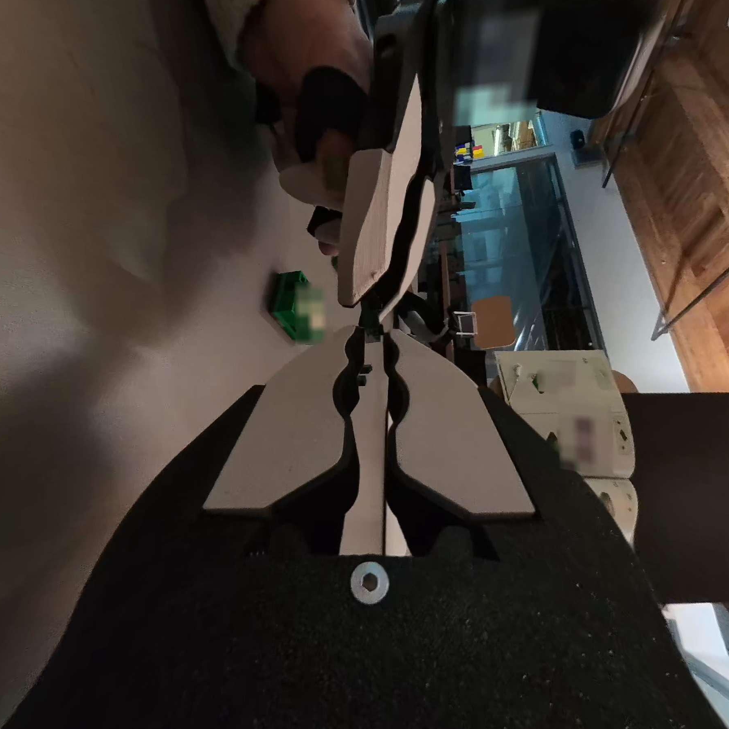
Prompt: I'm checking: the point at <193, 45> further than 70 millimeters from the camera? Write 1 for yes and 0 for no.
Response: 1

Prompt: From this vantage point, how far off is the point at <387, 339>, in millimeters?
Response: Roughly 118 millimeters.

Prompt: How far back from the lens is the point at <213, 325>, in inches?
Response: Roughly 6.1 inches.

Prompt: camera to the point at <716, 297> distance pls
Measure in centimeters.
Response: Roughly 333.2 centimeters.

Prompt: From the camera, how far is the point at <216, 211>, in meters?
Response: Roughly 0.161 meters.

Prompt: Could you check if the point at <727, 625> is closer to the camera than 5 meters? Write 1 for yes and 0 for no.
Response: 1

